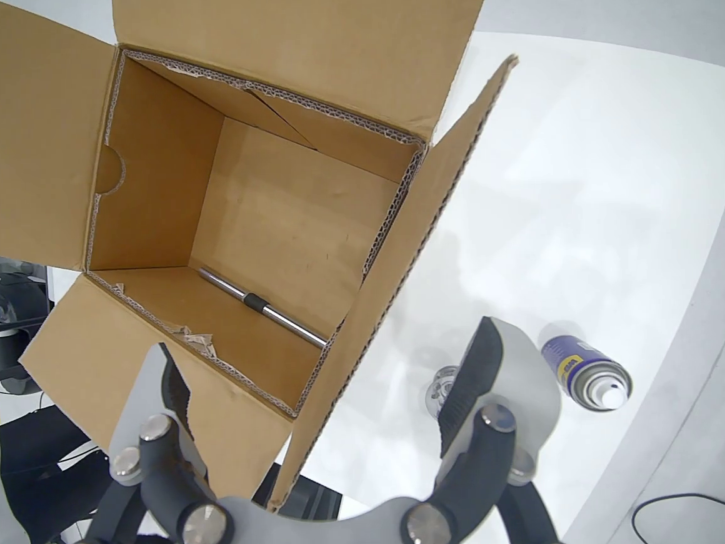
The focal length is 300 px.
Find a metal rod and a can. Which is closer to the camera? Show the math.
Metal rod: pixel (262, 306), depth ≈ 41.3 cm
Can: pixel (588, 371), depth ≈ 22.4 cm
Compare the depths: 22.4 < 41.3
Closer to the camera: can
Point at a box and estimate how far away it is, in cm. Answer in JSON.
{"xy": [290, 186], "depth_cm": 38.2}
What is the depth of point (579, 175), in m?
0.270
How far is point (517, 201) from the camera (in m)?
0.296
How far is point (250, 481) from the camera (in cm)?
25.9
